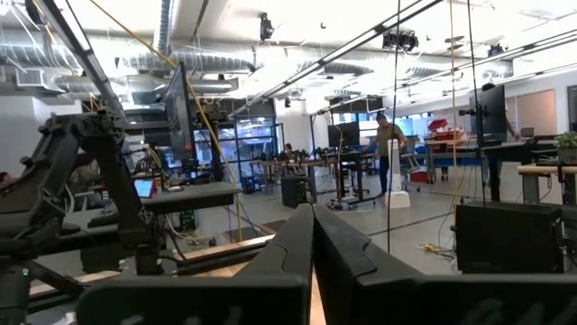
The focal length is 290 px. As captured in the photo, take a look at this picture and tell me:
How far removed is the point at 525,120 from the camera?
507.2cm

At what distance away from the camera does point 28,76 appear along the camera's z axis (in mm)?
4205

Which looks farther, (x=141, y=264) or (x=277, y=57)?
(x=277, y=57)

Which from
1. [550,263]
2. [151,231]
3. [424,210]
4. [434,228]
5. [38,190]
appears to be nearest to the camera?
[38,190]

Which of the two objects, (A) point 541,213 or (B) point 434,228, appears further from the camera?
(B) point 434,228

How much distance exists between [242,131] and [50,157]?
5332 millimetres

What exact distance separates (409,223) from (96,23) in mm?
4751

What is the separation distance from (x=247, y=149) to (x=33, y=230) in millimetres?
5391

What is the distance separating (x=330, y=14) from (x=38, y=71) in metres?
4.331

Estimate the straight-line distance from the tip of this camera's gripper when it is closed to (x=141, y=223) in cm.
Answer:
65.3

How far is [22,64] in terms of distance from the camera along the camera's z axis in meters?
3.822

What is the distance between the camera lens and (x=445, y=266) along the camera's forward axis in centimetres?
250.5

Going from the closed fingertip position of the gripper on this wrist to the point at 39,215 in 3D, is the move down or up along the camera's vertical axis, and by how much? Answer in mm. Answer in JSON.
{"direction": "down", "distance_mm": 45}

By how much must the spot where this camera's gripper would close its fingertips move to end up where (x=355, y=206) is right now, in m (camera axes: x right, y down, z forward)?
(1.175, 0.678, 4.838)

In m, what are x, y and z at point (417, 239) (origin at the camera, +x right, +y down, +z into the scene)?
(1.462, 0.824, 3.217)

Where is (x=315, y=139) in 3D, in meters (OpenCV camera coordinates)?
(0.598, -0.498, 5.750)

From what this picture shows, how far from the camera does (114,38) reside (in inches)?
158.97

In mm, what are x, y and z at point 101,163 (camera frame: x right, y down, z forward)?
(-368, -2, 581)

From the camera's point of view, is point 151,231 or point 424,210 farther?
point 424,210

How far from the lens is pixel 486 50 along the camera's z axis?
17.325ft

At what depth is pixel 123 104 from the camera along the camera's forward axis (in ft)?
16.635

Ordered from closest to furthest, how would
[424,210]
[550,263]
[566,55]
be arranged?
[550,263] < [424,210] < [566,55]

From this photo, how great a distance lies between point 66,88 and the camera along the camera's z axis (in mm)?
4558

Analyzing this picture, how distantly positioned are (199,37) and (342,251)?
5.098 m

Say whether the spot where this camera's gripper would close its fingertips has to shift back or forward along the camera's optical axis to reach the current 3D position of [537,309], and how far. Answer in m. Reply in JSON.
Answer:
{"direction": "back", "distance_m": 0.073}

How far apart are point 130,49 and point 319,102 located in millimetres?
3353

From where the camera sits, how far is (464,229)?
213.4 centimetres
